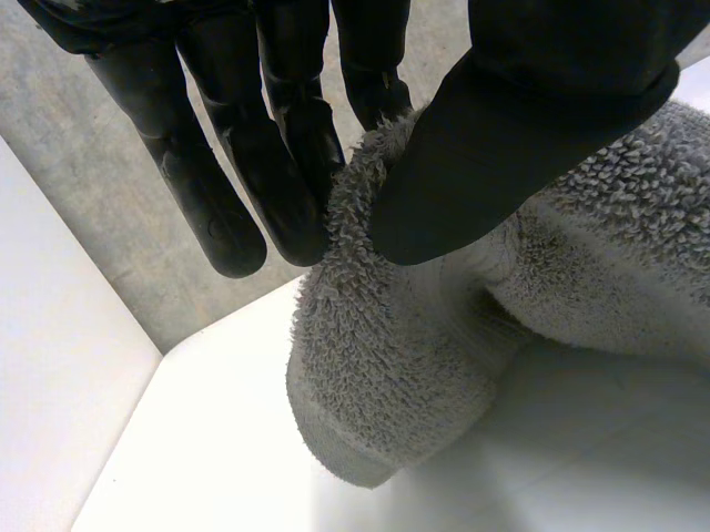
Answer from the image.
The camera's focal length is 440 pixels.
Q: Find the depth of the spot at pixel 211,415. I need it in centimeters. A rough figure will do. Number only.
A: 42
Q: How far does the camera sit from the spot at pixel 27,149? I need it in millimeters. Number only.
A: 598
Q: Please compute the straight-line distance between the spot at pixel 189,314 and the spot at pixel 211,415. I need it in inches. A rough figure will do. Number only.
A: 12
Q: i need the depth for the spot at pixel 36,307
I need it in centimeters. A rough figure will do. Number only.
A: 48
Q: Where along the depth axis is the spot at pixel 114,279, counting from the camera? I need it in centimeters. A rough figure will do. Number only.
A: 66
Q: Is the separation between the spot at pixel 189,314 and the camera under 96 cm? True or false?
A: True.
